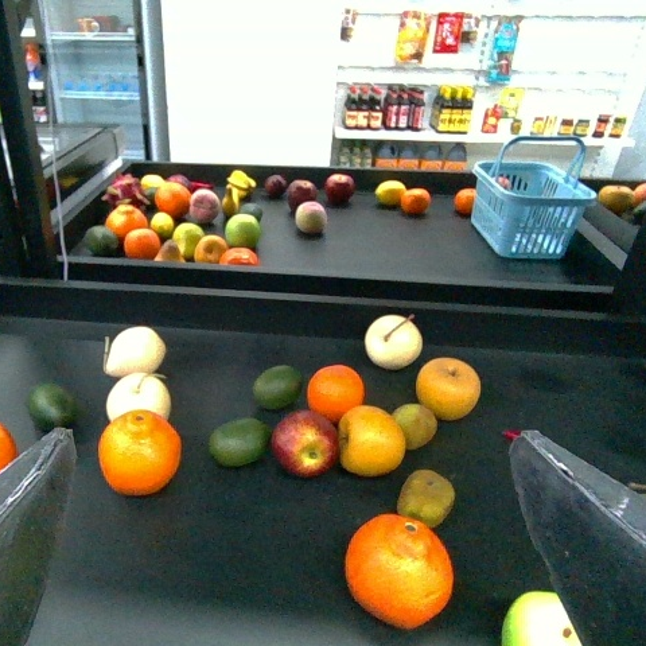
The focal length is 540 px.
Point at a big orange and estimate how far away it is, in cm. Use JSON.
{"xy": [400, 569], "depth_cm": 47.8}
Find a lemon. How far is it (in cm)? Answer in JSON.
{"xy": [392, 193], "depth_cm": 152.3}
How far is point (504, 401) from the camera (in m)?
0.794
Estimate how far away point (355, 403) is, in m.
0.728
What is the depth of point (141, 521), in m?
0.611
